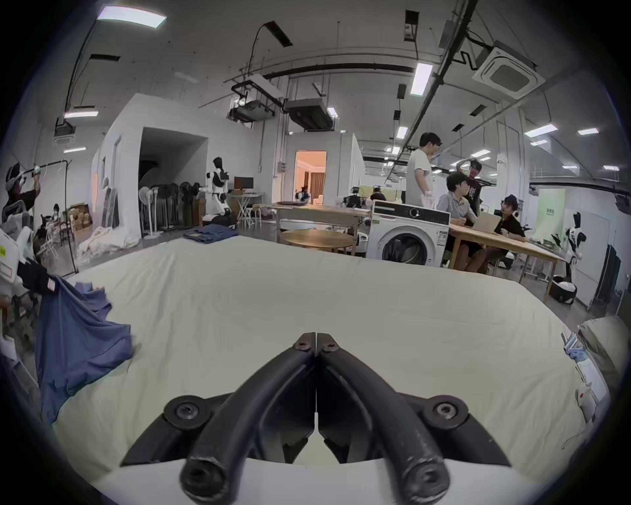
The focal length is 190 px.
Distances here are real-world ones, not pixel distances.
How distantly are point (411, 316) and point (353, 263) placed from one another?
0.406m

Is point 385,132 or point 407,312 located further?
point 385,132

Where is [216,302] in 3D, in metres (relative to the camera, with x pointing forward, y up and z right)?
(0.414, -0.124, -0.247)

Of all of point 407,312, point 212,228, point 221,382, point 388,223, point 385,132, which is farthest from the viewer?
point 385,132

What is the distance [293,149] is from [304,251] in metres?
6.223

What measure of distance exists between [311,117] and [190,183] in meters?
3.919

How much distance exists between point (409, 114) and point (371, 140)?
7.481ft

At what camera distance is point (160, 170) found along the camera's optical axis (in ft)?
14.086

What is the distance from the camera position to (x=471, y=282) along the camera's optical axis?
0.643 metres

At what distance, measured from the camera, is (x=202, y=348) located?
0.271 m

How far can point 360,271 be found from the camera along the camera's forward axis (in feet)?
2.325

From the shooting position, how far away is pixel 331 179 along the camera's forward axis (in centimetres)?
594.5

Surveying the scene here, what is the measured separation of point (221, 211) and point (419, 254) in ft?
11.633

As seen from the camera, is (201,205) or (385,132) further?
(385,132)

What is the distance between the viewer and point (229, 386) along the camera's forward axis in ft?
0.698

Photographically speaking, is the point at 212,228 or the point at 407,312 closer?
the point at 407,312

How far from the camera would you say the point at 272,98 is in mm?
4020

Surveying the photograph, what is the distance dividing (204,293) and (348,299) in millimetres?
395

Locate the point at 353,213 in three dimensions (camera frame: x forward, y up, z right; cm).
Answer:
(134.9, 29.2, 28.2)

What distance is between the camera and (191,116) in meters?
3.059

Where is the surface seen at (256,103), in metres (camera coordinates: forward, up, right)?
(4.004, 4.219, -1.675)

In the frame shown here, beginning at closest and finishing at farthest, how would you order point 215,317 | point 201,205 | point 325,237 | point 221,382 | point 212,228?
point 221,382
point 215,317
point 212,228
point 325,237
point 201,205

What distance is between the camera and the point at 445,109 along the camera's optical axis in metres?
4.852
